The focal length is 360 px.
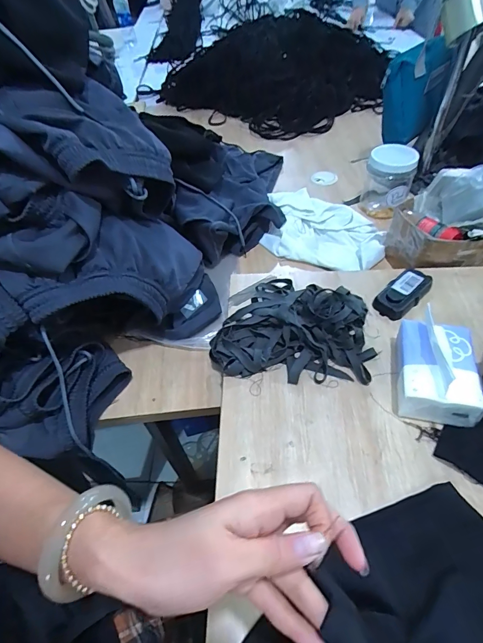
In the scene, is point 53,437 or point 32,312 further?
point 53,437

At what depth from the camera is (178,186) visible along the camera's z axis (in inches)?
26.27

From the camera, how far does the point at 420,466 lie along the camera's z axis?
1.381 ft

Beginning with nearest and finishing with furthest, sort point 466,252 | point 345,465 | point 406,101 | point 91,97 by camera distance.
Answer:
point 345,465 → point 91,97 → point 466,252 → point 406,101

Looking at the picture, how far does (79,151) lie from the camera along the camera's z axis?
0.42 metres

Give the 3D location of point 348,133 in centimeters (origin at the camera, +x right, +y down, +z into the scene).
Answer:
(32.6, -57.2, 109.9)

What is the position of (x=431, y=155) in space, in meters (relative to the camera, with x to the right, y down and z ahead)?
(0.441, -0.386, 0.841)

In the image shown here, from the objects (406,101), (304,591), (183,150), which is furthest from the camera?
(406,101)

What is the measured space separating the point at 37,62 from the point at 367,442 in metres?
0.60

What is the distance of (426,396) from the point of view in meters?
0.42

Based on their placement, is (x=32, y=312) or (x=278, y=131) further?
(x=278, y=131)

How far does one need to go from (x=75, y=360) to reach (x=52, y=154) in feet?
0.87

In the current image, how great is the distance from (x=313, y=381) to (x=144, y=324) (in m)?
0.29

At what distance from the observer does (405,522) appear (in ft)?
1.23

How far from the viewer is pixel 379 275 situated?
0.62m

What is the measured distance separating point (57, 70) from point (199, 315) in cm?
38.2

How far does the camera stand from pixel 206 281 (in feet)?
2.18

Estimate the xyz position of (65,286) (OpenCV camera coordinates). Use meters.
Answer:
(-0.222, -0.044, 0.456)

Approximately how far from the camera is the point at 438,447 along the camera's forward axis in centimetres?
43.1

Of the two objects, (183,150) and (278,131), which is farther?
(278,131)

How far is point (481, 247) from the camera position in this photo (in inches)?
23.82

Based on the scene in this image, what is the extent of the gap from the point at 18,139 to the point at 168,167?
181mm

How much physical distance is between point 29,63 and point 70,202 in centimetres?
16.8
